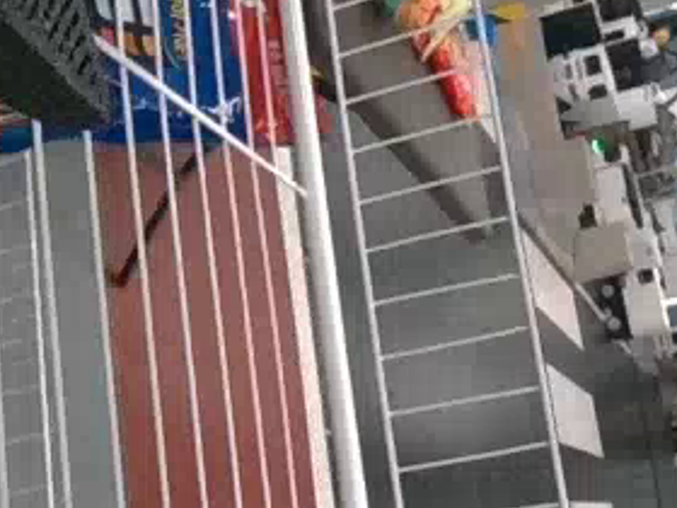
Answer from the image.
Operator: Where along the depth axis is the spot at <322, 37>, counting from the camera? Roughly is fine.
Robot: 1150mm
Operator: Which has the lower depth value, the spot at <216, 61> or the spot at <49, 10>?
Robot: the spot at <49, 10>
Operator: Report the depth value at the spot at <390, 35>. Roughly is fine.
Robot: 1335mm
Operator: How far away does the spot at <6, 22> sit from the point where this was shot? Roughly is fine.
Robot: 135mm
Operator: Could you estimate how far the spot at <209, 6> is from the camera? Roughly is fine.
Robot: 488mm
